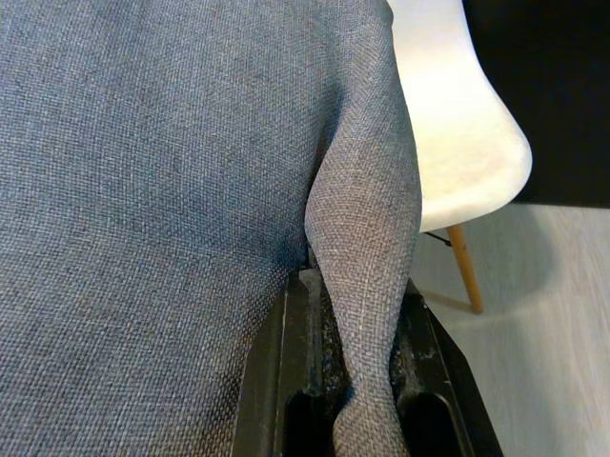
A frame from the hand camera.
Q: Which one is deeper in the image, the point at (231, 341) or the point at (355, 71)? Tell me briefly.
A: The point at (355, 71) is deeper.
